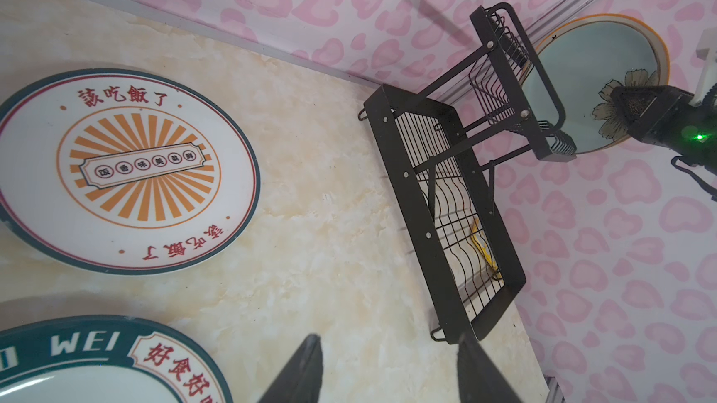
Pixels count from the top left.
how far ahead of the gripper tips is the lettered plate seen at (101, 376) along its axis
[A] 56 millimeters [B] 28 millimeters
[A] 56 millimeters

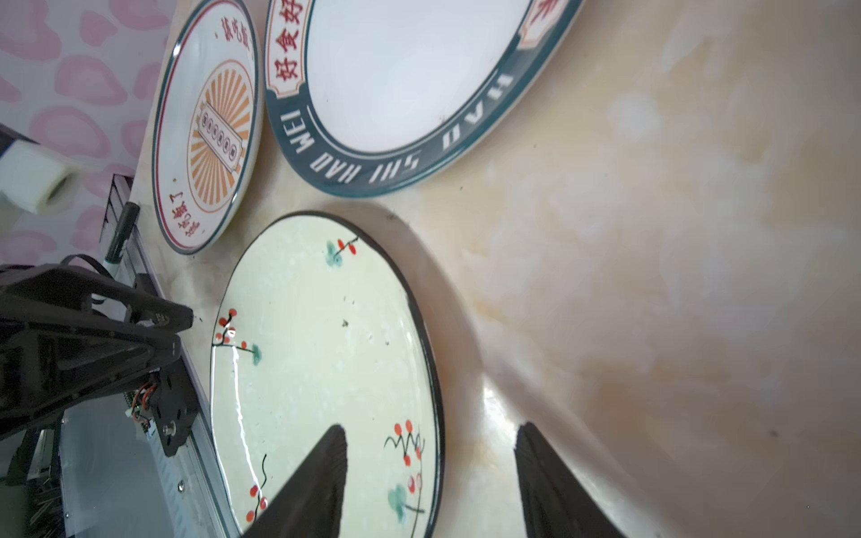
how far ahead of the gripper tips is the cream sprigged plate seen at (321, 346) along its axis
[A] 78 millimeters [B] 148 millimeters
[A] 78 millimeters

